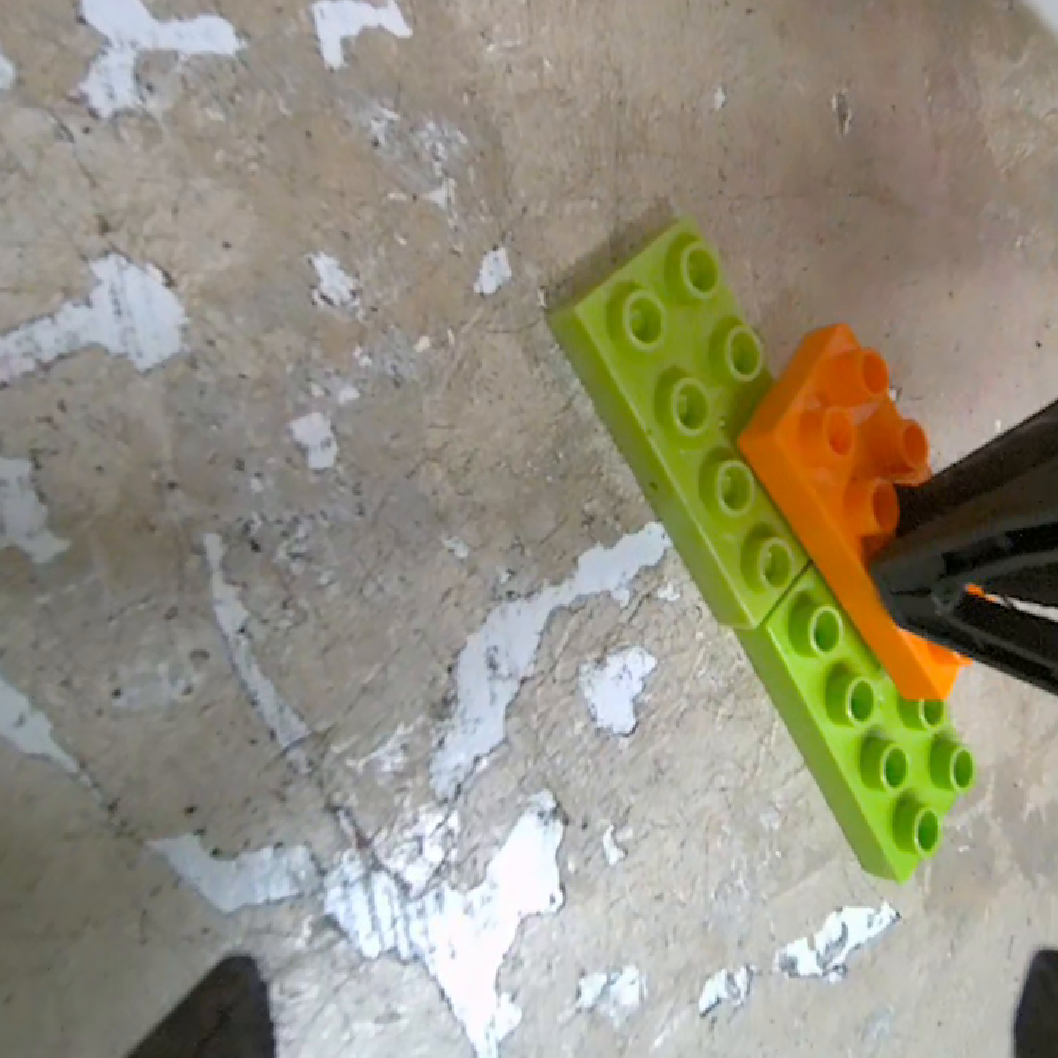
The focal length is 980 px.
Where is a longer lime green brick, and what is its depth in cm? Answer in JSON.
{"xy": [661, 346], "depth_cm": 16.8}
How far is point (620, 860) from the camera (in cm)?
16.7
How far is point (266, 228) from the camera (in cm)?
13.6
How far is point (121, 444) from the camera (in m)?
0.12
